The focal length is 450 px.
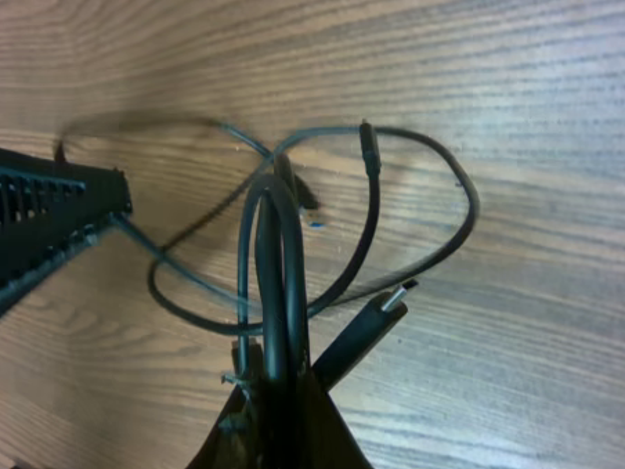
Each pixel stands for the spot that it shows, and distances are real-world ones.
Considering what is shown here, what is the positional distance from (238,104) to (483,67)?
0.536ft

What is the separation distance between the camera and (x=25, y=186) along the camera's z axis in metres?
0.175

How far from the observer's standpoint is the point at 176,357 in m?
0.372

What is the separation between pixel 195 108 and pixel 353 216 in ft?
0.485

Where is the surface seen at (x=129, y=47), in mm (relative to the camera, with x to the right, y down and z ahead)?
(-149, -152, 353)

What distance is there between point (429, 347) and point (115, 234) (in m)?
0.273

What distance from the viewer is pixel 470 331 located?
276 millimetres

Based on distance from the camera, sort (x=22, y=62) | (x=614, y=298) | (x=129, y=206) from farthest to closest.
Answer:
(x=22, y=62), (x=614, y=298), (x=129, y=206)

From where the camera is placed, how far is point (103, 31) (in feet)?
1.190

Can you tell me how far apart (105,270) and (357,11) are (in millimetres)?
297

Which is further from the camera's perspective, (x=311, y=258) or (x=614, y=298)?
(x=311, y=258)

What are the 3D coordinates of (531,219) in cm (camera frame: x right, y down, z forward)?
(12.2, -0.9, 25.5)

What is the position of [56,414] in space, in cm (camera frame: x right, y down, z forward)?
(-26.3, 18.4, 44.7)

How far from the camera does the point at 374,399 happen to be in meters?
0.306

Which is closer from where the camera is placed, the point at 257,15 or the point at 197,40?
the point at 257,15

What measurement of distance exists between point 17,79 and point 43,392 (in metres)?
0.315

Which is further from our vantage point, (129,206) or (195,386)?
(195,386)

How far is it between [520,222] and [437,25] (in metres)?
0.123

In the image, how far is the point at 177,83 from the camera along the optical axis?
0.339 m

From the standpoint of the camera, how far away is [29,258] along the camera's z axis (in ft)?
0.540

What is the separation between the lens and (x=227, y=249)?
339 millimetres

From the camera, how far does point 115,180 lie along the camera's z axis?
0.185 meters

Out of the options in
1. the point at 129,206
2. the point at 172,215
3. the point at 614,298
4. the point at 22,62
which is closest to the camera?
the point at 129,206
